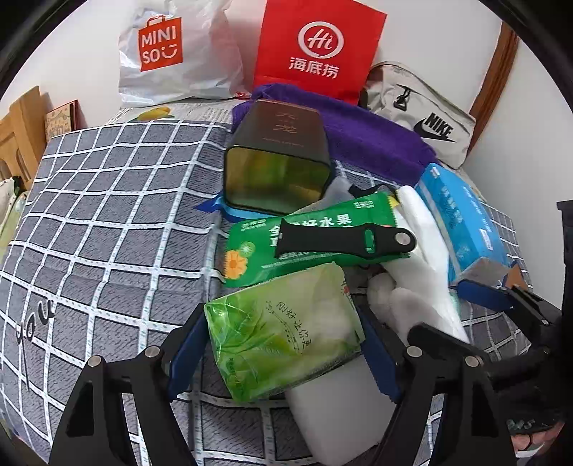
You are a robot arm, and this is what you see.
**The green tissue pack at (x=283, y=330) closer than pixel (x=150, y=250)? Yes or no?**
Yes

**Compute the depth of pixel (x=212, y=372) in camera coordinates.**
Roughly 10.2 centimeters.

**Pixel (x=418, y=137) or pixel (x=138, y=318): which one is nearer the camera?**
Going with pixel (x=138, y=318).

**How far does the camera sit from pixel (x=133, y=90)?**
That's 26.1 centimeters.

